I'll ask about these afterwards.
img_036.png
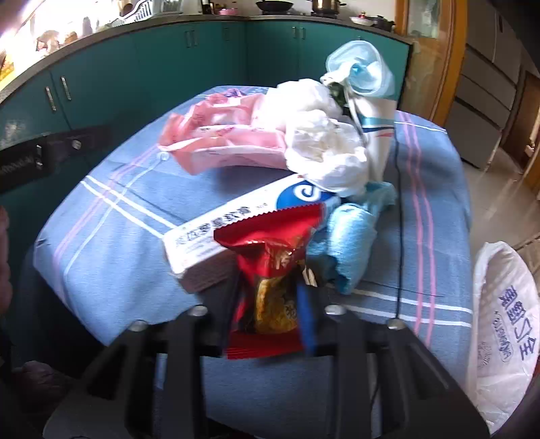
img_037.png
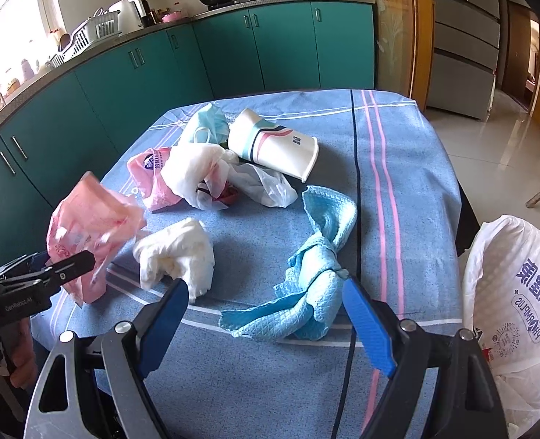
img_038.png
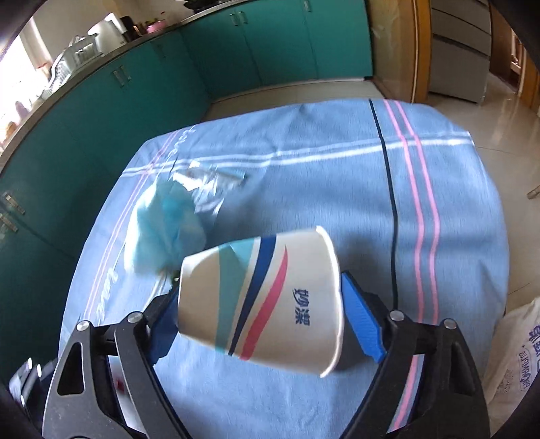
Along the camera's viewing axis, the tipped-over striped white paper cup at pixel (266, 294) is 103 mm out.
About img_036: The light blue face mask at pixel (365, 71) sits 136 mm from the camera.
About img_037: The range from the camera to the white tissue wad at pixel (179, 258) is 160 mm.
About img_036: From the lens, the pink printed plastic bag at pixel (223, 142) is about 188 mm away.
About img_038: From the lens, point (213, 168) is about 241 mm away.
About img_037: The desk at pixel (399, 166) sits 229 mm from the camera.
